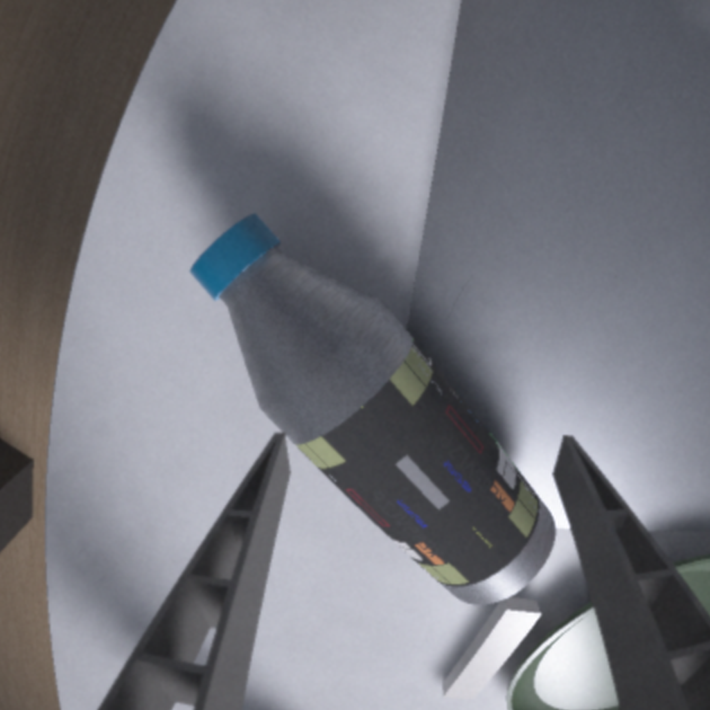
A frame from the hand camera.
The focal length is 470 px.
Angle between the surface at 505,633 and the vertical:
89 degrees
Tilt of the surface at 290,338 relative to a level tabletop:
26 degrees
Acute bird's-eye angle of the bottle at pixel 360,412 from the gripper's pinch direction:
50 degrees
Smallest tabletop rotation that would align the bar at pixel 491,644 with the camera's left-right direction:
75 degrees
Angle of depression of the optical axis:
71 degrees
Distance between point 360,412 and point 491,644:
19 cm
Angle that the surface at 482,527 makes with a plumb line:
70 degrees
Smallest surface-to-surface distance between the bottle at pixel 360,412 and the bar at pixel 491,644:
6 cm
